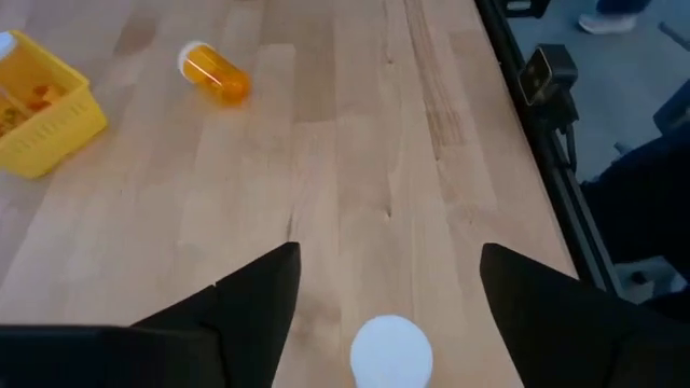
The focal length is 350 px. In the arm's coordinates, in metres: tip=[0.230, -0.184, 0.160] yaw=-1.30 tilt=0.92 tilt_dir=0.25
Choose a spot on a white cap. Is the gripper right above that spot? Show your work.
White cap: pixel (391, 356)
Spot straight below the gripper: (362, 333)
Error right in the image: about 0.015 m
Error up in the image: about -0.013 m
Image right, in the arm's axes = (cos(yaw), sin(yaw)) = (cos(-1.30), sin(-1.30)) = (0.267, -0.964)
Image up, in the arm's axes = (-sin(yaw), cos(yaw)) = (0.964, 0.267)
Move = error right * image right + error up * image up = 0.015 * (0.267, -0.964) + (-0.013) * (0.964, 0.267) = (-0.009, -0.018) m
Goal = tip + move = (0.230, -0.184) + (-0.009, -0.018) = (0.221, -0.202) m
Length of the move = sqrt((-0.009)^2 + (-0.018)^2) = 0.02012 m
Lined up (within 0.02 m)? 0.02012 >= 0.02, so no
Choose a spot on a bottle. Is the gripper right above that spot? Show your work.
Bottle: pixel (207, 69)
Spot straight below the gripper: (362, 333)
Error right in the image: about -0.159 m
Error up in the image: about 0.273 m
Image right, in the arm's axes = (cos(yaw), sin(yaw)) = (cos(-1.30), sin(-1.30)) = (0.267, -0.964)
Image up, in the arm's axes = (-sin(yaw), cos(yaw)) = (0.964, 0.267)
Move = error right * image right + error up * image up = -0.159 * (0.267, -0.964) + 0.273 * (0.964, 0.267) = (0.221, 0.226) m
Goal = tip + move = (0.230, -0.184) + (0.221, 0.226) = (0.451, 0.042) m
Length of the move = sqrt(0.221^2 + 0.226^2) = 0.316 m
Lined up (within 0.02 m)? 0.316 >= 0.02, so no
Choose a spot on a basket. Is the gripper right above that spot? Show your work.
Basket: pixel (60, 128)
Spot straight below the gripper: (362, 333)
Error right in the image: about -0.276 m
Error up in the image: about 0.184 m
Image right, in the arm's axes = (cos(yaw), sin(yaw)) = (cos(-1.30), sin(-1.30)) = (0.267, -0.964)
Image up, in the arm's axes = (-sin(yaw), cos(yaw)) = (0.964, 0.267)
Move = error right * image right + error up * image up = -0.276 * (0.267, -0.964) + 0.184 * (0.964, 0.267) = (0.104, 0.315) m
Goal = tip + move = (0.230, -0.184) + (0.104, 0.315) = (0.334, 0.131) m
Length of the move = sqrt(0.104^2 + 0.315^2) = 0.332 m
Lined up (within 0.02 m)? 0.332 >= 0.02, so no
